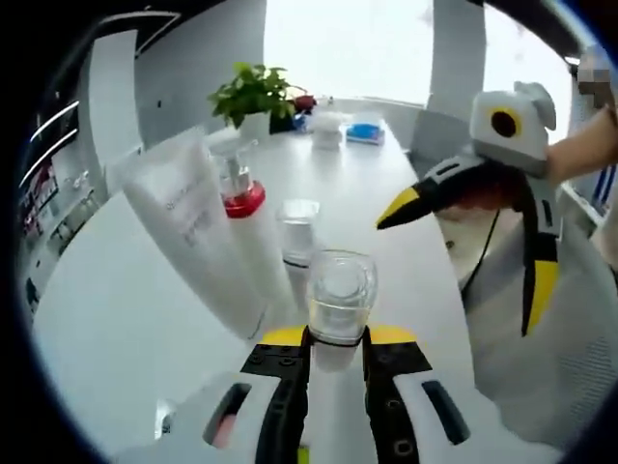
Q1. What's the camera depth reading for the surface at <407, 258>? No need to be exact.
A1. 27 cm

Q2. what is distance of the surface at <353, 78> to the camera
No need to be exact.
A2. 163 cm

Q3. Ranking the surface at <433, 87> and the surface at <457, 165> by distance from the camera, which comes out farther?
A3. The surface at <433, 87>

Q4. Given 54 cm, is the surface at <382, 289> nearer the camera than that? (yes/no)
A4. Yes

